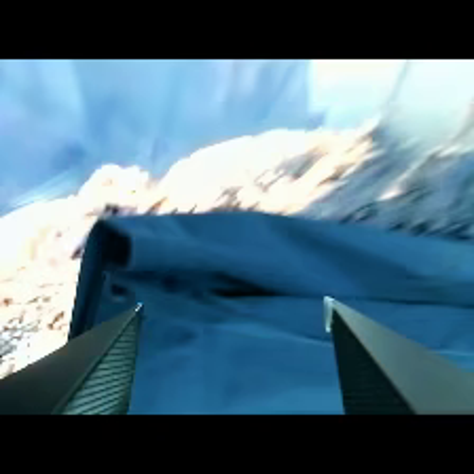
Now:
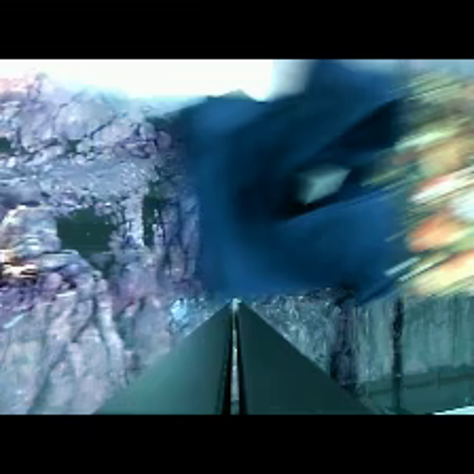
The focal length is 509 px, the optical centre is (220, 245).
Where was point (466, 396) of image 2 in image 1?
out of view
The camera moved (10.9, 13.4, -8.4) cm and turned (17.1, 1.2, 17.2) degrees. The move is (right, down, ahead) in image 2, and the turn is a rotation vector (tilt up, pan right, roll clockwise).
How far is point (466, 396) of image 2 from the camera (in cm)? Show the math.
Same point in image 1: out of view, so can't triangulate
Depth ~ 48.0 cm
